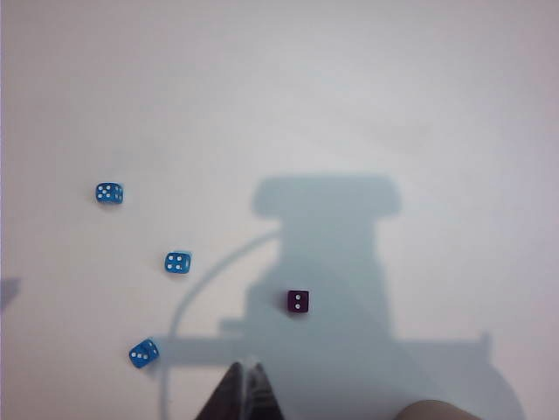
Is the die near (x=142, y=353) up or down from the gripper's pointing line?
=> down
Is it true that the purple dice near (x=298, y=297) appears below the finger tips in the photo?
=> no
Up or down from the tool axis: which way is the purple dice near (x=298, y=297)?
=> down
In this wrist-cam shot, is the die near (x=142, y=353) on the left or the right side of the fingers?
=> left
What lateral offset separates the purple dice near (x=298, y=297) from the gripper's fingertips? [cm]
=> right: 1.4 centimeters
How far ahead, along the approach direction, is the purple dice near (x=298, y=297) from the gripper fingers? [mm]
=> 99 millimeters
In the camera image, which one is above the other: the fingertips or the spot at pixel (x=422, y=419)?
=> the fingertips
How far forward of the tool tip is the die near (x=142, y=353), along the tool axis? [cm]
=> 8.2 centimeters
